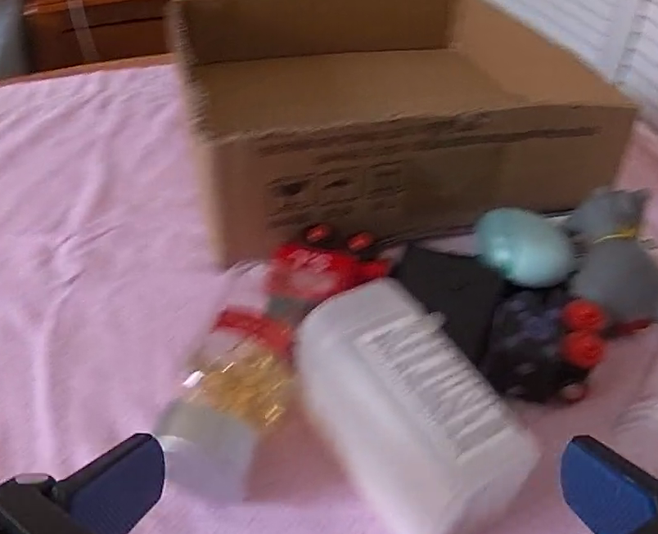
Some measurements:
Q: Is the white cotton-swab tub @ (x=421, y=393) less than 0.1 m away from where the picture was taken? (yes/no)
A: no
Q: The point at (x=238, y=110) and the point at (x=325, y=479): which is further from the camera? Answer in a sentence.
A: I'd go with the point at (x=238, y=110).
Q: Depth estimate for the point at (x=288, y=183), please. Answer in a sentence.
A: Its depth is about 0.279 m.
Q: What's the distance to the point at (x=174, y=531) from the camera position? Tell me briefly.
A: 0.202 m, roughly.
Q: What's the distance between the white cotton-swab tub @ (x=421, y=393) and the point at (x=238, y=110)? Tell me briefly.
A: Roughly 0.289 m in a straight line.
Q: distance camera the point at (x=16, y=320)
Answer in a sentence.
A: It's about 0.273 m away.
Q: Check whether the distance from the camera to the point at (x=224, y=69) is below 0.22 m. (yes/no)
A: no
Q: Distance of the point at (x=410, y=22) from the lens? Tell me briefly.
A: Estimated at 0.501 m.
